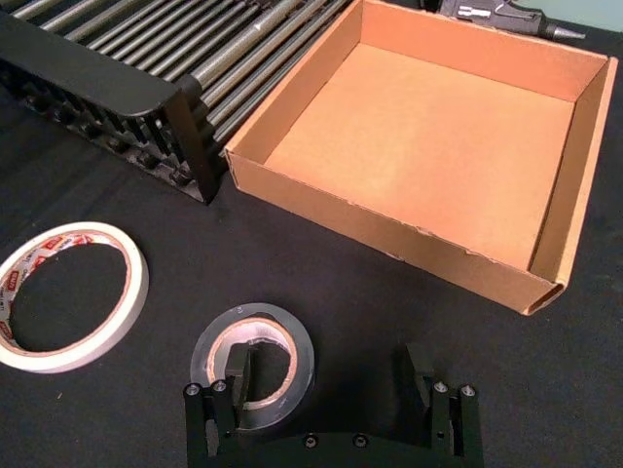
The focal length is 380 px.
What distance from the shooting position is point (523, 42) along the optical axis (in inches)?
11.32

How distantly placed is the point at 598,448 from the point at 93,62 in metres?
0.319

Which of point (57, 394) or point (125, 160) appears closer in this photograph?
point (57, 394)

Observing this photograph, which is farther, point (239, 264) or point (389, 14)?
point (389, 14)

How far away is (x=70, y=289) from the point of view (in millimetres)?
234

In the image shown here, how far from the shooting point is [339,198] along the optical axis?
8.50 inches

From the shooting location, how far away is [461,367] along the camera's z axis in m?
0.200

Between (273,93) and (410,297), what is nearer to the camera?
(410,297)

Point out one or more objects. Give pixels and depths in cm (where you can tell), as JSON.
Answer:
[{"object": "silver tape", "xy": [256, 360]}, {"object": "white tape", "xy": [68, 292], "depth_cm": 23.2}]

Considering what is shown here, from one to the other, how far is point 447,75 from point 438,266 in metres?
0.192

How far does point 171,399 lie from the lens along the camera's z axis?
19.7cm

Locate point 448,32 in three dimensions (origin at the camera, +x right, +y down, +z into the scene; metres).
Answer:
(0.109, -0.168, 0.309)

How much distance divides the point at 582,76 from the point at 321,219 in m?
0.228

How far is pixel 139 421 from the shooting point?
19.2cm

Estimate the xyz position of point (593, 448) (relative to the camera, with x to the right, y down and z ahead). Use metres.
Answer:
(0.131, 0.097, 0.178)

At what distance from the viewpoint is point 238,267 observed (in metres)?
0.236

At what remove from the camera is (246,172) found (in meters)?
0.244

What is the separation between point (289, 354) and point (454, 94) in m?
0.246
